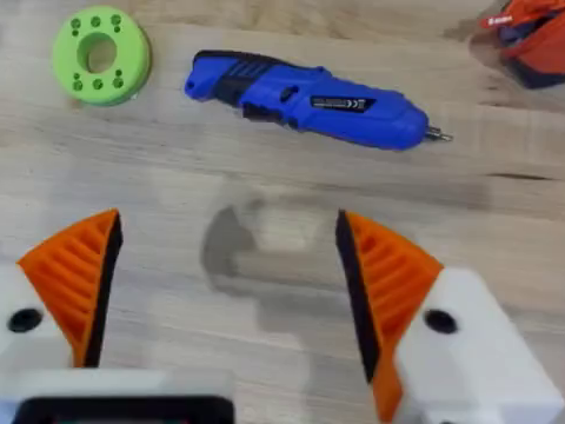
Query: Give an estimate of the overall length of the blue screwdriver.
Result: 221 mm
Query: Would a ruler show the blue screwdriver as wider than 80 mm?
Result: no
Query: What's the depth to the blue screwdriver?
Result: 347 mm
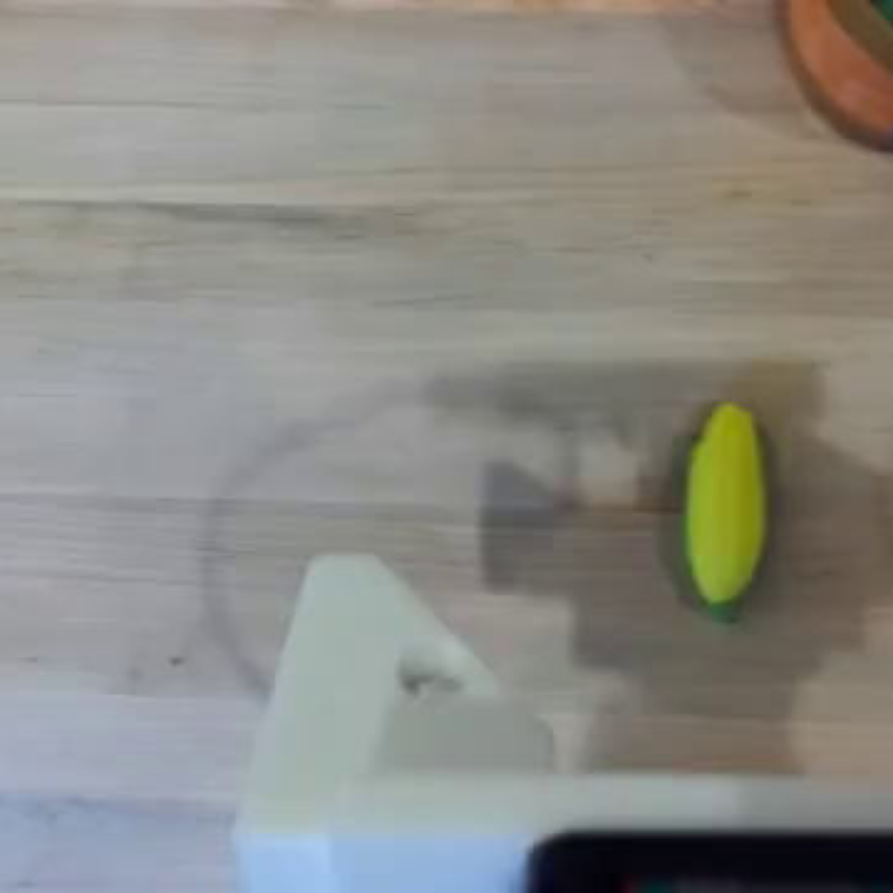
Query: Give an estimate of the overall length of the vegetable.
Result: 92 mm
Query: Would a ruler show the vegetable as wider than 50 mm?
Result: no
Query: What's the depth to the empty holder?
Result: 350 mm
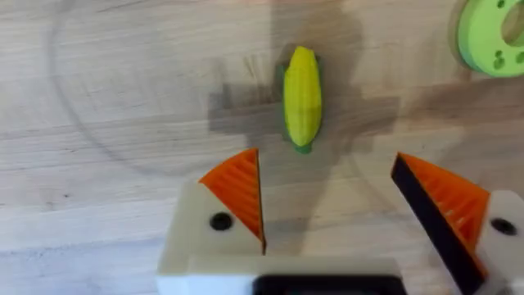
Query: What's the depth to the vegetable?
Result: 252 mm
